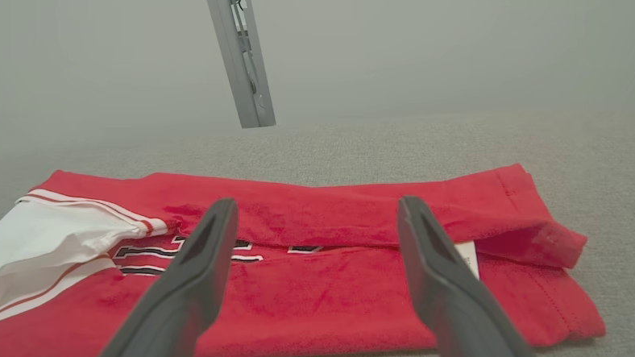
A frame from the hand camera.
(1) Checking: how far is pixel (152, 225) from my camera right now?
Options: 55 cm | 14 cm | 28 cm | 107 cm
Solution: 28 cm
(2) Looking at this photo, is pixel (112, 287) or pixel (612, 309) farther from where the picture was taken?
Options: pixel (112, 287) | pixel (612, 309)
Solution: pixel (112, 287)
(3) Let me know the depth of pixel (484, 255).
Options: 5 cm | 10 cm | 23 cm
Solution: 23 cm
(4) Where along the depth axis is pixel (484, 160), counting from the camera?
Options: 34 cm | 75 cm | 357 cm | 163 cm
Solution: 34 cm
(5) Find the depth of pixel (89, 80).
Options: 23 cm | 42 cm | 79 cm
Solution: 79 cm
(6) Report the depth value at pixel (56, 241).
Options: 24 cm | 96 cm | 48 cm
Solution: 24 cm
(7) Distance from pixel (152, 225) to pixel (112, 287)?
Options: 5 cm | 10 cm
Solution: 5 cm
